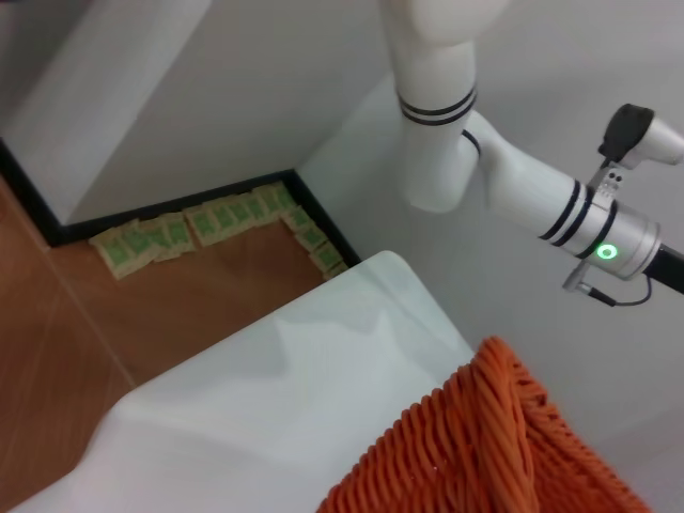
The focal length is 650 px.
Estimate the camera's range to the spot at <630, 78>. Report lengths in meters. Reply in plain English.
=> From where the picture was taken, the spot at <630, 78> is about 1.279 m away.
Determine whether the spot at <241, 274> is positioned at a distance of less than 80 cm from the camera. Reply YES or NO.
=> NO
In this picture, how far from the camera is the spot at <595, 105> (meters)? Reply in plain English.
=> Relative to the camera, the spot at <595, 105> sits at a depth of 1.336 m.
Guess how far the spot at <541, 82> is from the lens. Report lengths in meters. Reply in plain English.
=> In this image, the depth of the spot at <541, 82> is roughly 1.376 m.
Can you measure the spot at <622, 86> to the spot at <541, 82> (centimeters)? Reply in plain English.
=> The actual distance between the spot at <622, 86> and the spot at <541, 82> is close to 16.2 cm.
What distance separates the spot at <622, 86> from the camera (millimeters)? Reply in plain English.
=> The camera is separated from the spot at <622, 86> by 1292 mm.
